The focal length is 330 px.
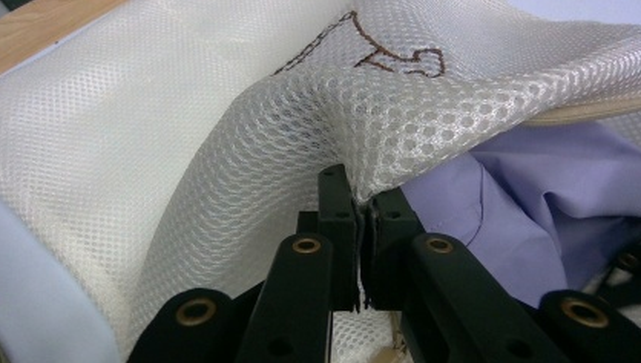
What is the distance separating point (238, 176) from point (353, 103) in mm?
52

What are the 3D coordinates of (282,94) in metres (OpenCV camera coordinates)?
(-0.013, -0.030, 0.112)

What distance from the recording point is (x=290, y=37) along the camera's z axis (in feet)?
0.93

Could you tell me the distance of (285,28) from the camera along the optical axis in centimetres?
28.7

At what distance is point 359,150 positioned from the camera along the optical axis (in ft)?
0.32

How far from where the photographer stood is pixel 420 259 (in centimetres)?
6.9

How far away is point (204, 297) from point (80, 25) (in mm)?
371

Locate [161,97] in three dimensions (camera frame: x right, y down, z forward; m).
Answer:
(-0.121, -0.065, 0.253)

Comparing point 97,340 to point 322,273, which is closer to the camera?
point 322,273

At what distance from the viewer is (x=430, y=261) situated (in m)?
0.07

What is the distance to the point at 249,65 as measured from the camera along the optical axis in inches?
10.59

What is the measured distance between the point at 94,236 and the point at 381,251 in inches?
7.90

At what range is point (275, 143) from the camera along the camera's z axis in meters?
0.12

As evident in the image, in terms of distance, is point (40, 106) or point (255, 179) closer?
point (255, 179)

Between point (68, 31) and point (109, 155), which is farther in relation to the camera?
point (68, 31)

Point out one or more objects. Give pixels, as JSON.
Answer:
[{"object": "white mesh bag", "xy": [227, 129]}]

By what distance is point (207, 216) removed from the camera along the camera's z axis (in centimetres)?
13.3
